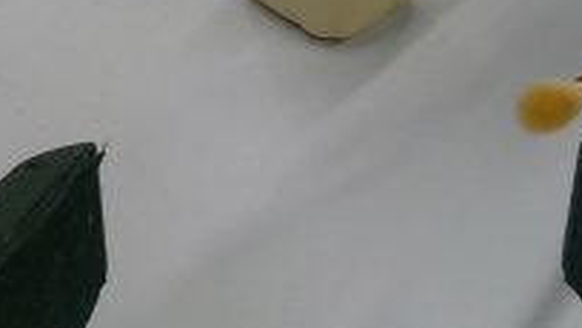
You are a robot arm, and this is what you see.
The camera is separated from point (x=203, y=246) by 9in.
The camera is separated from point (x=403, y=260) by 9in.
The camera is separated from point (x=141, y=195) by 10in.
